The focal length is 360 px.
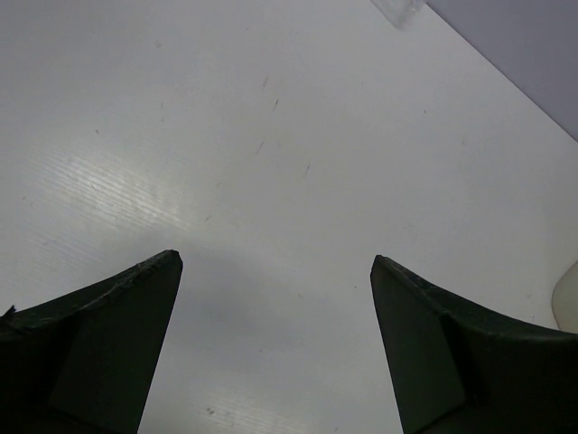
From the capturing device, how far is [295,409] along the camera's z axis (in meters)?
0.420

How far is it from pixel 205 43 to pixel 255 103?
3.28 inches

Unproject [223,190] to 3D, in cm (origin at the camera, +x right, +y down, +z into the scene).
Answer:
(-7.3, -3.3, 39.6)

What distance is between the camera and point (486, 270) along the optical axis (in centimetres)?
53.4

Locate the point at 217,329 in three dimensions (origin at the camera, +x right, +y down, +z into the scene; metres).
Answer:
(-0.079, 0.120, 0.389)

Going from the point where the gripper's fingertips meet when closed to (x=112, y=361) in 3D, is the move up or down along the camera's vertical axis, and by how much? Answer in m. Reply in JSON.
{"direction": "down", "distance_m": 0.021}

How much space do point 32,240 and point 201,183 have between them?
0.168 meters

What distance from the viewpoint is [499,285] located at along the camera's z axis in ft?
1.785

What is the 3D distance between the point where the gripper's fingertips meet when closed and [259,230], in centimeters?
26.2

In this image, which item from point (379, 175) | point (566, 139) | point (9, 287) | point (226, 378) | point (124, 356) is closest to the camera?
point (124, 356)

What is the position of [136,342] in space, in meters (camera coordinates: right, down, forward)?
(-0.047, 0.038, 0.109)

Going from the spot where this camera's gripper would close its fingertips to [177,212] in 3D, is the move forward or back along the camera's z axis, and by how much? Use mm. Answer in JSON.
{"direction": "forward", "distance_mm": 228}

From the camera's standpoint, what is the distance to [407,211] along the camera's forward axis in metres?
0.484

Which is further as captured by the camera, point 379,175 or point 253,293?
point 379,175

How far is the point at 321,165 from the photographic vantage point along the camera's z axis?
440 mm

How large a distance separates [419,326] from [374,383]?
41.4cm

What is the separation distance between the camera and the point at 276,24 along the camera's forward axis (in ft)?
1.388

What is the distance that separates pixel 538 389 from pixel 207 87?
1.315 feet

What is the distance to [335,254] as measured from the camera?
0.444 m

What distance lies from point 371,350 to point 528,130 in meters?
0.444

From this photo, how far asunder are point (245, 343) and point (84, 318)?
1.114 ft

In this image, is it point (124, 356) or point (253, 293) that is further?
point (253, 293)

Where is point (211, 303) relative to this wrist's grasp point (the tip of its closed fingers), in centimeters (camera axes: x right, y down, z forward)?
(-7.8, 7.4, 23.9)

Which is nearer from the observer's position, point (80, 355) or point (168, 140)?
point (80, 355)

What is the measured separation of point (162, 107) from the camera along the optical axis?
37.4 centimetres

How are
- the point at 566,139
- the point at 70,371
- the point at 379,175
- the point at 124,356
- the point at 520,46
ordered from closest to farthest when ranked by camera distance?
the point at 70,371, the point at 124,356, the point at 379,175, the point at 520,46, the point at 566,139

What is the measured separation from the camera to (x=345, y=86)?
1.491 feet
